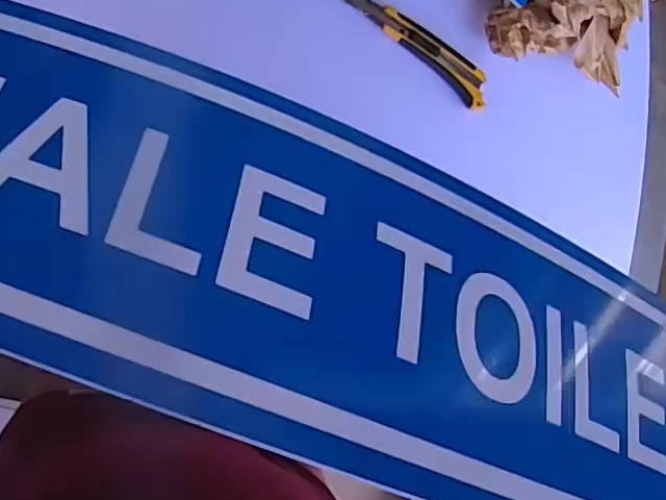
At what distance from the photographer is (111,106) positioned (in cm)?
31.1

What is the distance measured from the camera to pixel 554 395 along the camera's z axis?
35.9 cm

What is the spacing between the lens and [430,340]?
332mm

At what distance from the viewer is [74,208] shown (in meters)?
0.27

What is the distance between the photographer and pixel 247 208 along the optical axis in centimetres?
31.7

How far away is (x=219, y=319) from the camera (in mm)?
279

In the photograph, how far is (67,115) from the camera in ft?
0.97

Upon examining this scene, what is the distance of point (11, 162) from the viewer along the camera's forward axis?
266mm

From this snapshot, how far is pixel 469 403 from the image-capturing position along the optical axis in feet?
1.06
